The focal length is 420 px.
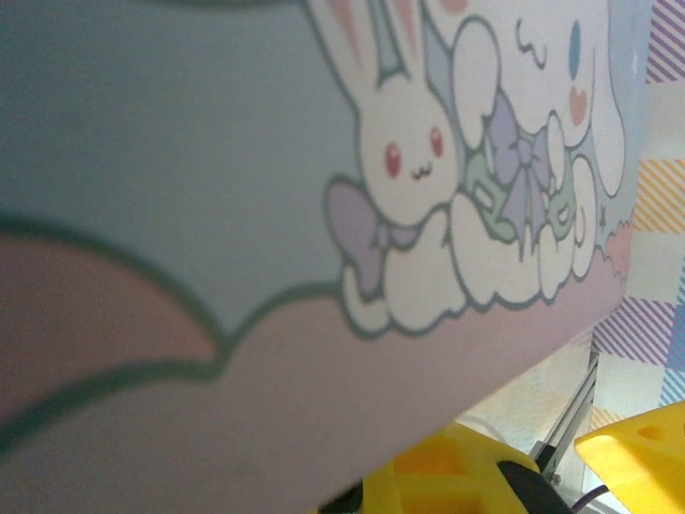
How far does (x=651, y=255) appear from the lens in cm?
52.2

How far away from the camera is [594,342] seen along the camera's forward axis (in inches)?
23.13

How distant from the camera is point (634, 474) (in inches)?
5.02

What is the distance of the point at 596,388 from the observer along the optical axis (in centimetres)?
59.9

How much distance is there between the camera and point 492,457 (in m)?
0.063

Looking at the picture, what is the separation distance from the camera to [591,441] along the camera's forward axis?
128mm

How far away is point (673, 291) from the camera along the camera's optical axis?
515 millimetres

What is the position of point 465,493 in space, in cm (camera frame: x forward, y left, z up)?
(5.7, -1.8, -3.2)

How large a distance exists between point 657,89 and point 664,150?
0.071 meters

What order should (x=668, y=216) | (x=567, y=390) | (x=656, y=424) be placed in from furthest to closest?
(x=668, y=216) → (x=567, y=390) → (x=656, y=424)

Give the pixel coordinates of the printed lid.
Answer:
[214, 214]

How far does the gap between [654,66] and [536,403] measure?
1.358 feet

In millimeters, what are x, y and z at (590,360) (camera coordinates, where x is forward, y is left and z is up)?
(569, -347, -139)

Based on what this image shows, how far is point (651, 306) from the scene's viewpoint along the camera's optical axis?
1.750 ft

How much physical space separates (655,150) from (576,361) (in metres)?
0.270

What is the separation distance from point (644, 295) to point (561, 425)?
21.2 cm

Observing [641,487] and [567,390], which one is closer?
[641,487]
